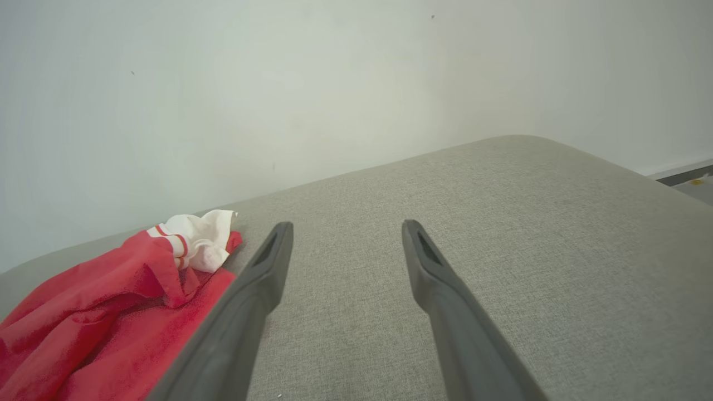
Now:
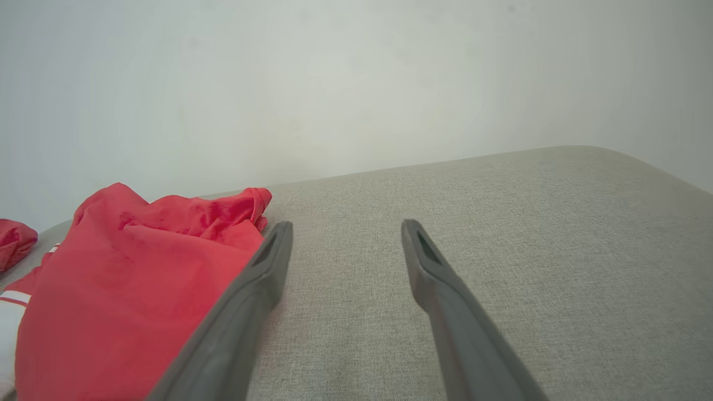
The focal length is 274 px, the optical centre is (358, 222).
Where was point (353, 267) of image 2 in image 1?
[297, 271]
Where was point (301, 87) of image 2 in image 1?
[245, 106]
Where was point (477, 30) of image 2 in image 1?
[404, 39]
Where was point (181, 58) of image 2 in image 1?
[121, 89]
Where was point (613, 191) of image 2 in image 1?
[527, 173]
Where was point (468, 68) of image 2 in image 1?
[401, 74]
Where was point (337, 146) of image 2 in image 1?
[289, 159]
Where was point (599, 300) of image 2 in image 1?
[507, 270]
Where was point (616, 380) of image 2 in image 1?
[517, 337]
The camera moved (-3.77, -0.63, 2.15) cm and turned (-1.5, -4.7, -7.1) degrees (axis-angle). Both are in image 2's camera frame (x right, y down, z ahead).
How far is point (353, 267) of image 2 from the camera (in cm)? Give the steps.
Match in image 1: (297, 271)
Lens distortion: small
Corrected for the turn = (297, 271) rotated by (1.5, 4.7, 7.1) degrees = (315, 257)
Parallax in x = 315 − 353 = -38 px
Pixels from centre = 315 − 358 = -43 px
Depth = (focal length × move right − pixels from centre × move ahead) ÷ parallax = (274 × (-3.77) − (-43) × 2.15) ÷ (-38) = (-1032.98 − (-92.45)) ÷ (-38) = -940.53 ÷ (-38) = 24.8 cm
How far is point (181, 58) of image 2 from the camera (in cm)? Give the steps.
Match in image 1: (121, 89)
Lens distortion: too large to triangulate
Depth by eye ≈ 52.0 cm
